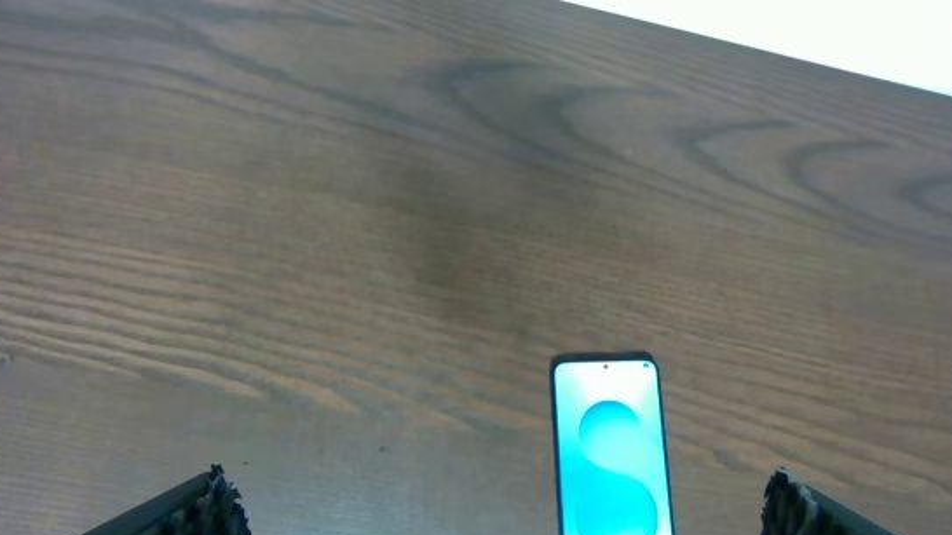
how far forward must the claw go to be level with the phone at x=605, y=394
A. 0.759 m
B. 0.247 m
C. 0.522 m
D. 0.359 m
B
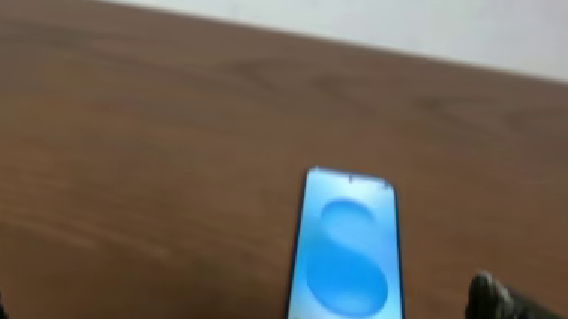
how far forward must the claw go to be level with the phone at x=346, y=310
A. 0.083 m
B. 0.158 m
B
